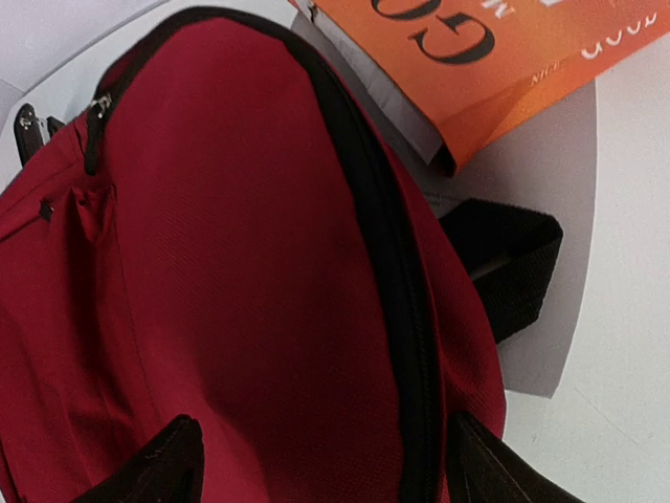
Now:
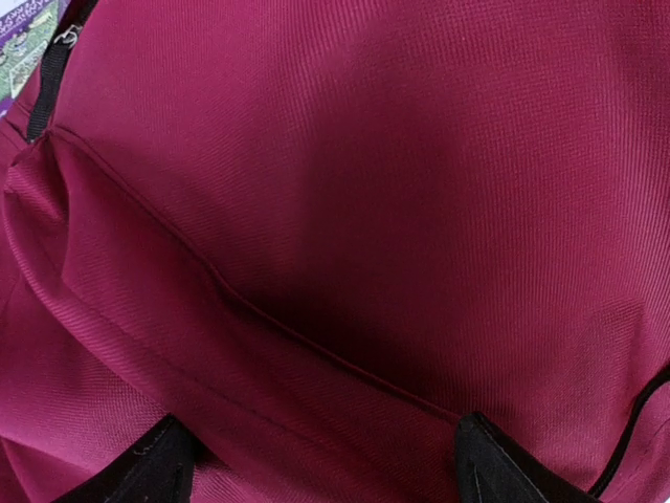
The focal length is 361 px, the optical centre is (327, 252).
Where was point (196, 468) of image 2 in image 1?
on the gripper
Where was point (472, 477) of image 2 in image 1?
on the gripper
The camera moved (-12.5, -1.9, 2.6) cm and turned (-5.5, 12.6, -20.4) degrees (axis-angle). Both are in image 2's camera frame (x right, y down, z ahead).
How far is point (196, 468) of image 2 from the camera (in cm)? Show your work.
In image 1: it moves with the camera, so can't triangulate
Depth by eye ≈ 8.8 cm
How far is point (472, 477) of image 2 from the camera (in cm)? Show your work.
In image 1: it moves with the camera, so can't triangulate
Depth by eye ≈ 7.9 cm
